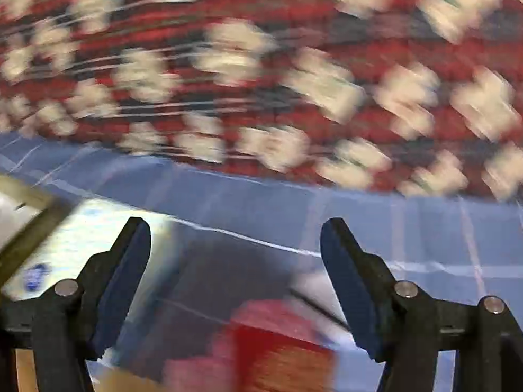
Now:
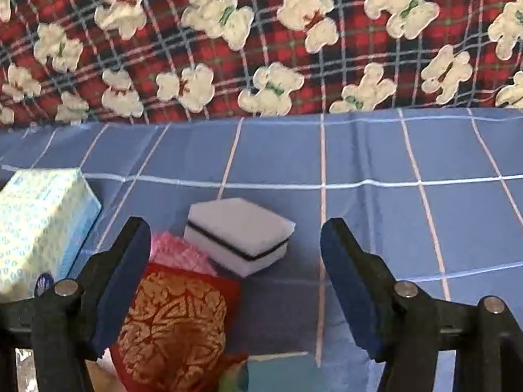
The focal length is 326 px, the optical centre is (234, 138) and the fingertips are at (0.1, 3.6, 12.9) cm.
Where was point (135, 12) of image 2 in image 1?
[244, 63]
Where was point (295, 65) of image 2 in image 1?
[380, 144]
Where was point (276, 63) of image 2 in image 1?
[361, 138]
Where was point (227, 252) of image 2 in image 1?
[327, 320]
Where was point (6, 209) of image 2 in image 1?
[78, 242]
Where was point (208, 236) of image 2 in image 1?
[315, 307]
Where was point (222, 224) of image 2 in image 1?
[319, 293]
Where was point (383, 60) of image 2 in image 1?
[456, 150]
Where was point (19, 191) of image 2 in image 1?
[97, 226]
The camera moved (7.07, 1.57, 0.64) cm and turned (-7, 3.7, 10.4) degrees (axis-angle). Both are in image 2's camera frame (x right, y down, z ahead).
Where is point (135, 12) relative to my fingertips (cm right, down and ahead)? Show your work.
In image 1: (244, 63)
Lens distortion: too large to triangulate
Depth: about 30.8 cm
Right of the camera: about -10.2 cm
Down from the camera: about -13.0 cm
From the fingertips = (right, down, depth) - fingertips = (-10.2, -13.0, 30.8) - (0.1, 3.6, 12.9) = (-10.3, -16.6, 17.9) cm
Is that point where the fingertips would close? no
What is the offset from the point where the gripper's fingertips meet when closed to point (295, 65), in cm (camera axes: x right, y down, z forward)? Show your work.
In image 1: (380, 144)
Lens distortion: too large to triangulate
Depth: about 33.3 cm
Right of the camera: about 6.5 cm
Down from the camera: about -7.7 cm
From the fingertips = (right, down, depth) - fingertips = (6.5, -7.7, 33.3) - (0.1, 3.6, 12.9) = (6.4, -11.3, 20.4) cm
Is that point where the fingertips would close? no
